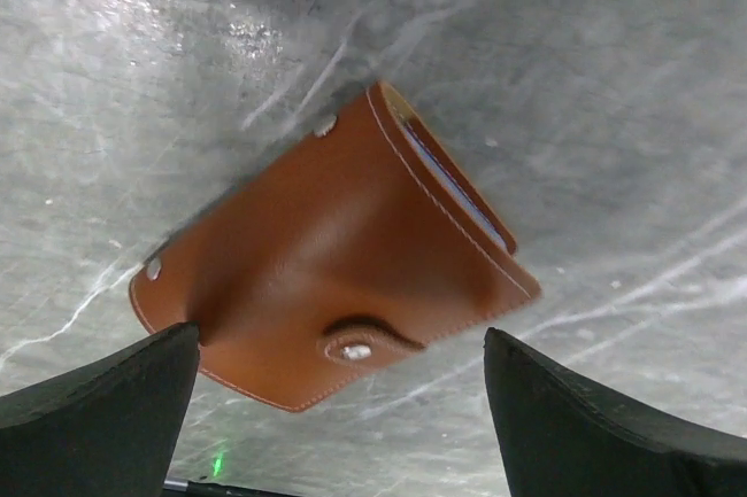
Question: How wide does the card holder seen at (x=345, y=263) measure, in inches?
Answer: 3

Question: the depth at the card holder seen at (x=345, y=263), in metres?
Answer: 0.13

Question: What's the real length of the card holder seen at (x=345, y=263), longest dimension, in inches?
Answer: 4

